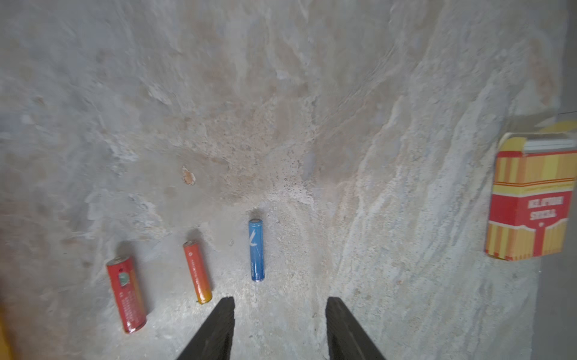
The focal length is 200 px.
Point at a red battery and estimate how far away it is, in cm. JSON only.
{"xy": [121, 266], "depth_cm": 13.3}
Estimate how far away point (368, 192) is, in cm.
17.1
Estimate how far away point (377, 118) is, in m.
0.16
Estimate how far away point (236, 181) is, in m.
0.15
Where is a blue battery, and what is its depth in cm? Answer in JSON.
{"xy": [255, 224], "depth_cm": 15.2}
